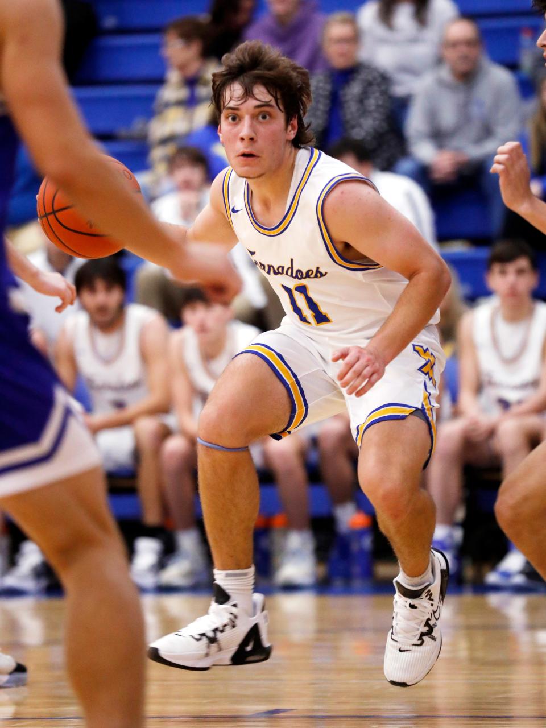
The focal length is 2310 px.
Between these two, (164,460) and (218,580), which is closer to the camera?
(218,580)

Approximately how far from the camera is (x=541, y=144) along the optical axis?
49.9ft

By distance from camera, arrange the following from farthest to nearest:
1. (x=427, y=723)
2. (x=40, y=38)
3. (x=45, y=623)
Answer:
(x=45, y=623) > (x=427, y=723) > (x=40, y=38)

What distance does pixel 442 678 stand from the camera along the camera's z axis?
743 cm

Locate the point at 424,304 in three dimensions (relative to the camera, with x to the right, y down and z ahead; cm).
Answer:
(43, -17, 664)

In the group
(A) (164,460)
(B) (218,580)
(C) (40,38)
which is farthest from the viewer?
(A) (164,460)

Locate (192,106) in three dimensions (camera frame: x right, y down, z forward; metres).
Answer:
(-0.62, -1.97, 17.67)

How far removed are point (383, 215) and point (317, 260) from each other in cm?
43

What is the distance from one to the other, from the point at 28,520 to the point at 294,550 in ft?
29.2

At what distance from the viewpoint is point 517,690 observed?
6816mm

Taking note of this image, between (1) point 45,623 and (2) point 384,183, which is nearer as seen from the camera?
(1) point 45,623

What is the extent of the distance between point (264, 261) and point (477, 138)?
935cm

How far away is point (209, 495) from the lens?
23.2ft

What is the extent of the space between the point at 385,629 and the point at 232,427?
2.93 meters

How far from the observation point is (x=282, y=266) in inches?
284

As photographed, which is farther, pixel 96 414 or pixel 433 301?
pixel 96 414

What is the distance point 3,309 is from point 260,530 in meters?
10.2

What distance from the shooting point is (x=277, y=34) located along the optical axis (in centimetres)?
1747

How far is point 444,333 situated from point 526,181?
24.1 feet

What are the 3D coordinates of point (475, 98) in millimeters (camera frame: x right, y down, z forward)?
(1430, -1881, 16344)

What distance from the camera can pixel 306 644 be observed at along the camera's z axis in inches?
353

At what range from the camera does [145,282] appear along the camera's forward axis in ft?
50.2

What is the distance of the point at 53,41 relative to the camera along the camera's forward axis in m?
3.95
